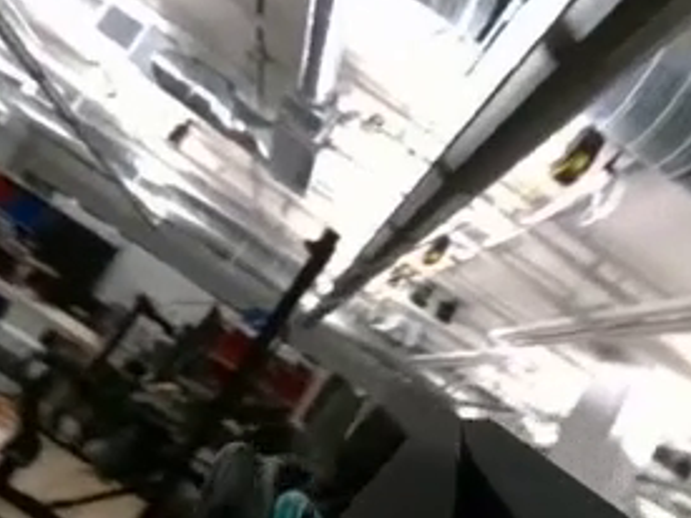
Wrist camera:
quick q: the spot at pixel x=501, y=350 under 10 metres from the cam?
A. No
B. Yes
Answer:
B.
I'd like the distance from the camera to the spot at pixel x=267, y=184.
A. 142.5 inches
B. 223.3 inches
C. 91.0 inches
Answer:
B.
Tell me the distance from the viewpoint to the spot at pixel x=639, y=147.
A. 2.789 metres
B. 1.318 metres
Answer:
A.
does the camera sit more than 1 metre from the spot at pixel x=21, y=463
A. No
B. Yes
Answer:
B.
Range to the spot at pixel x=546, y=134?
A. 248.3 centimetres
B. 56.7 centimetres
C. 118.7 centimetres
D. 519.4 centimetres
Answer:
A.
